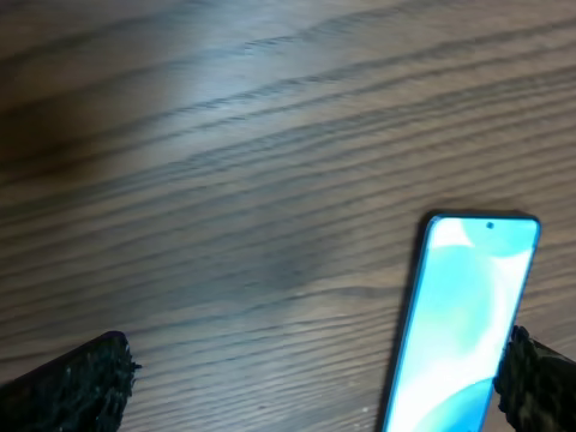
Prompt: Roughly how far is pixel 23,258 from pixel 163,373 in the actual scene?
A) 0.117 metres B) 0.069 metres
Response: B

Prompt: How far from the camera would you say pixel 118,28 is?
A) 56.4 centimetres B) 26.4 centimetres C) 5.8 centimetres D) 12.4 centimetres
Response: D

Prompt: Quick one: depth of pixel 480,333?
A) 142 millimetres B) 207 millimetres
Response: B

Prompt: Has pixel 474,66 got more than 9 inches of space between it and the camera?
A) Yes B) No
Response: B

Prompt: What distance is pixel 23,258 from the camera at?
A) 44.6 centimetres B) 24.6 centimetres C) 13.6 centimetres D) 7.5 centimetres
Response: C

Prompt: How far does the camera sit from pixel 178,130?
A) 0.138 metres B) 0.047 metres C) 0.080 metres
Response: A

